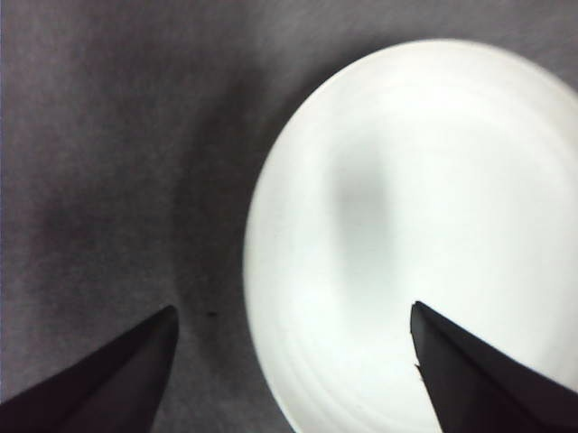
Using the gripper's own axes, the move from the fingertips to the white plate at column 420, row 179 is 2.4 in to the right, 0.7 in up and 3.6 in forward.
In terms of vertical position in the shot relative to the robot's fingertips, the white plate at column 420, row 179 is further up.
